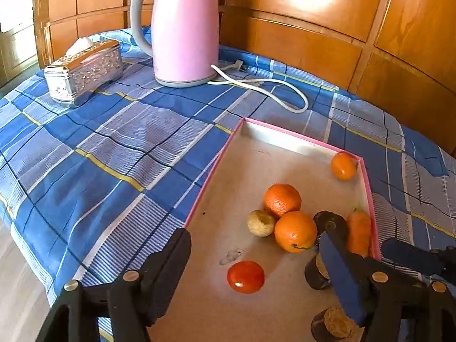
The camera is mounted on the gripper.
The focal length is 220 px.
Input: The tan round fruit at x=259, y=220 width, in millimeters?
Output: 26 millimeters
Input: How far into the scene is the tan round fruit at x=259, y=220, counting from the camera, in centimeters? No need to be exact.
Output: 20 centimeters
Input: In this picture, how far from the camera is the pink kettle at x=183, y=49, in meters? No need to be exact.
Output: 0.37 meters
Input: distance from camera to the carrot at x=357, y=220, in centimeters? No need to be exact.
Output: 22 centimeters
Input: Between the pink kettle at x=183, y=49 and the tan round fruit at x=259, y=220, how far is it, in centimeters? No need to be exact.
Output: 35 centimeters
